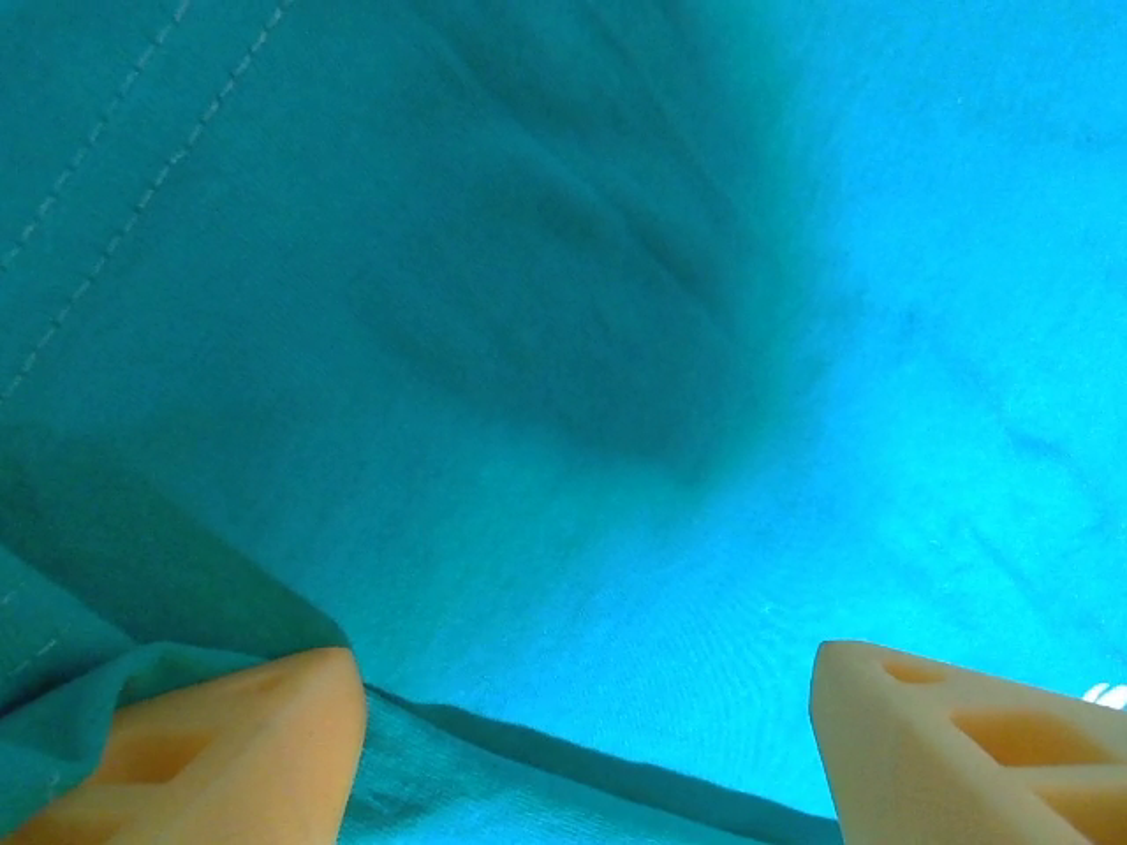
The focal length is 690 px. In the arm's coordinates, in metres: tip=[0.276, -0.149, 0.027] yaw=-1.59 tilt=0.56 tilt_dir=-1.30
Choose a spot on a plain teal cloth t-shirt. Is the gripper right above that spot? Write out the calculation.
Plain teal cloth t-shirt: at (576, 360)
Spot straight below the gripper: (528, 618)
Error right in the image ≈ 0.010 m
Error up in the image ≈ 0.039 m
Image right, in the arm's axes = (cos(yaw), sin(yaw)) = (cos(-1.59), sin(-1.59)) = (-0.019, -1.000)
Image up, in the arm's axes = (-sin(yaw), cos(yaw)) = (1.000, -0.019)
Move = error right × image right + error up × image up = 0.010 × (-0.019, -1.000) + 0.039 × (1.000, -0.019) = (0.039, -0.011) m
Goal = tip + move = (0.276, -0.149) + (0.039, -0.011) = (0.315, -0.160) m
Length of the move = √(0.039² + (-0.011)²) = 0.041 m
Lined up (within 0.02 m)? 0.041 ≥ 0.02, so no
